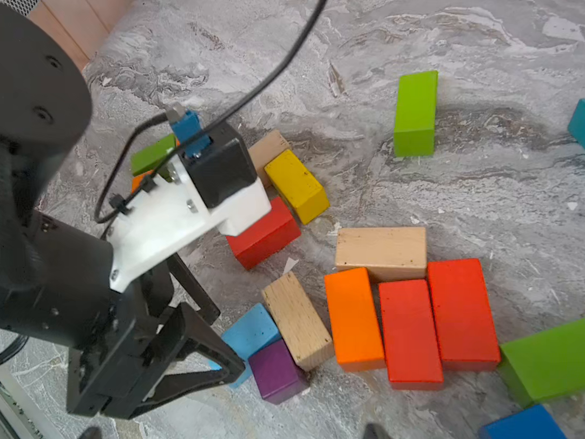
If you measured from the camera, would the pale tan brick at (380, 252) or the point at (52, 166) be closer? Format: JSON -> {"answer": "point at (52, 166)"}
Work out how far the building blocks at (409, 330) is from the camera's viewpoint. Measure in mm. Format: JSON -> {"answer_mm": 238}
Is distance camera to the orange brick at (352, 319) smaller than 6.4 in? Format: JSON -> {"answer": false}
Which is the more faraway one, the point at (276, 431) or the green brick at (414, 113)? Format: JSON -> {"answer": "green brick at (414, 113)"}
